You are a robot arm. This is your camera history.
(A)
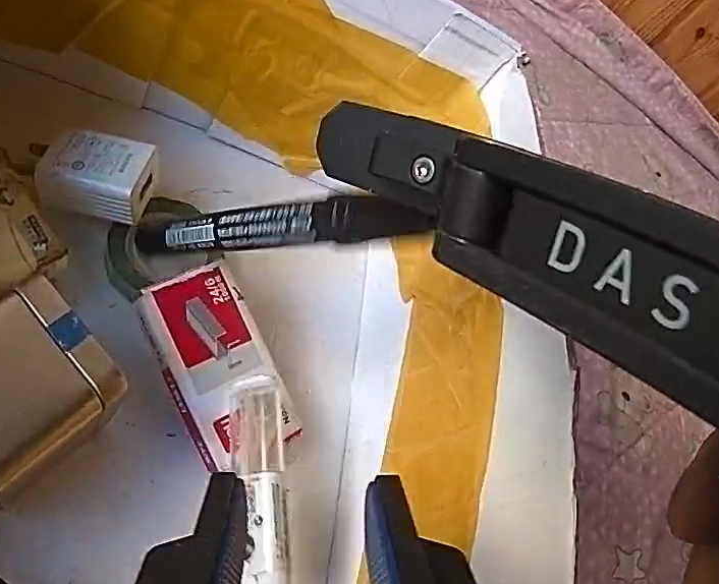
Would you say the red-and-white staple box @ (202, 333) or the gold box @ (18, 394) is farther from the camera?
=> the red-and-white staple box
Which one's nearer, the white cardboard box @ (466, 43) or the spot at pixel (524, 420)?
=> the spot at pixel (524, 420)
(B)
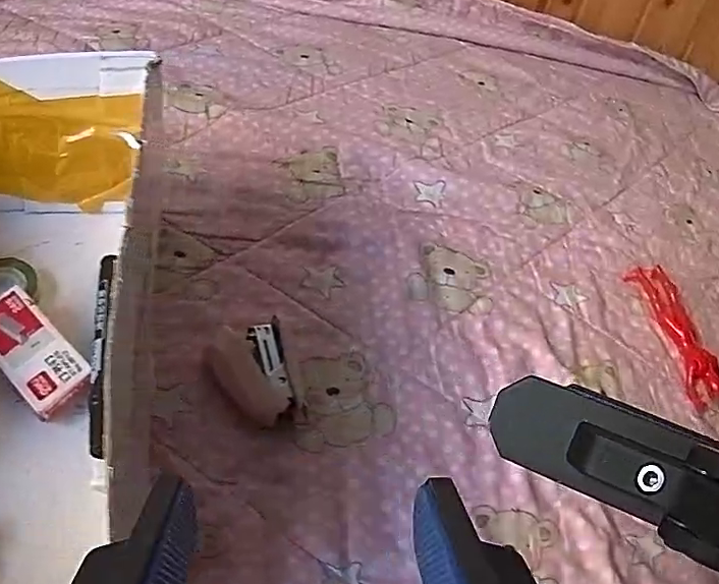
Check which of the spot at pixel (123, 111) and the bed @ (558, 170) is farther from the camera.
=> the bed @ (558, 170)
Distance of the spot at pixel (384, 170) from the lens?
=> 47.3 cm
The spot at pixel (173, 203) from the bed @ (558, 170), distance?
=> 33.3 cm
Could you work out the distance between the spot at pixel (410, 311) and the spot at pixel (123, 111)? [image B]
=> 21.2 cm
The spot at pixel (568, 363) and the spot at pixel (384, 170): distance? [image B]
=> 19.8 cm
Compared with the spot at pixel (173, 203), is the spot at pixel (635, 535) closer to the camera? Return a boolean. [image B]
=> true
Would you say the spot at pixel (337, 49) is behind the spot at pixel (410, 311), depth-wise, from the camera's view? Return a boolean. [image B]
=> true
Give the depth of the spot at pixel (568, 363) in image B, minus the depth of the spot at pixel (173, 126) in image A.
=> 11.1 cm
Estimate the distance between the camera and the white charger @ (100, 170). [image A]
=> 22.0 cm
